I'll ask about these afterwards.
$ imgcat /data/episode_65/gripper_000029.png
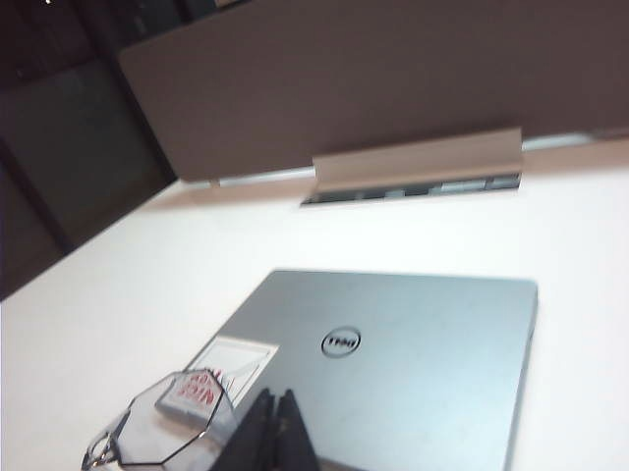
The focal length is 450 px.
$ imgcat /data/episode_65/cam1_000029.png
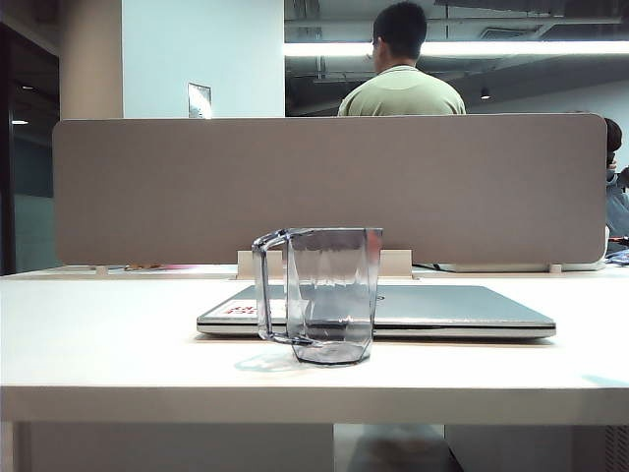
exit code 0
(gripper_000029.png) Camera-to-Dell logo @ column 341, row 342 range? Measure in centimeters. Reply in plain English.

43.8 cm, roughly.

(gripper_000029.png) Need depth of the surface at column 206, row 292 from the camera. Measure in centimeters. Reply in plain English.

Around 65.3 cm.

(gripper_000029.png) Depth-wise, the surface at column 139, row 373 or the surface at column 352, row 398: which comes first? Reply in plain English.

The surface at column 352, row 398, it seems.

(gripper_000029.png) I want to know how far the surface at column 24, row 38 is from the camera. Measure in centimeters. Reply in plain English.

The camera is 244.5 cm from the surface at column 24, row 38.

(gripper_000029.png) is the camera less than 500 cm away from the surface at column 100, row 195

yep

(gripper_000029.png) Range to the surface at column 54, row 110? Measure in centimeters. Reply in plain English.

Estimated at 258.7 cm.

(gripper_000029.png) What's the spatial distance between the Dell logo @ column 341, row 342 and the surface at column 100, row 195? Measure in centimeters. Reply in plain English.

~277.2 cm

